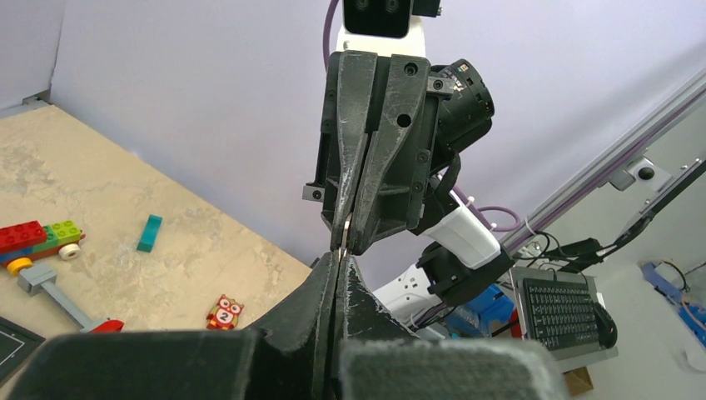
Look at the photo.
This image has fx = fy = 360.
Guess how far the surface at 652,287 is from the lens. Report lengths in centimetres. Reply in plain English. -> Around 249.1 centimeters.
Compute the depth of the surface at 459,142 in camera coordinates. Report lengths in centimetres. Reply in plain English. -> Somewhere near 32.0 centimeters.
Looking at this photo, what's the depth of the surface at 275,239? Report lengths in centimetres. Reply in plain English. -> About 93.0 centimeters.
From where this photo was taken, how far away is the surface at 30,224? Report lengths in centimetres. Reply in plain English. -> That's 53.5 centimeters.
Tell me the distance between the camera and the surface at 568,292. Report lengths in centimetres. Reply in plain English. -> Estimated at 77.5 centimeters.
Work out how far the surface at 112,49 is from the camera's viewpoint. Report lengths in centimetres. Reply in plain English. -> 75.9 centimeters or so.
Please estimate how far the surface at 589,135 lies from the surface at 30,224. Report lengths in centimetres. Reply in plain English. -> Around 96.8 centimeters.
